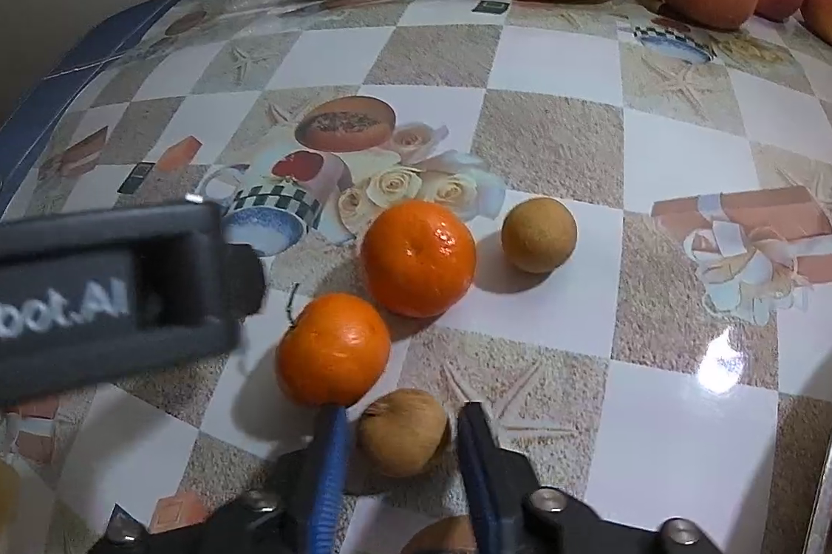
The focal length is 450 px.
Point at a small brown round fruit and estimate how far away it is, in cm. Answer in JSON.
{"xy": [540, 233], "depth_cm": 13.6}
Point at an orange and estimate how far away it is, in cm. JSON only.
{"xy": [417, 250], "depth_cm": 13.2}
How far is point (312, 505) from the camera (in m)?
0.078
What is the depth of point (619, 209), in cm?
15.6
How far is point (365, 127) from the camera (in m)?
0.206
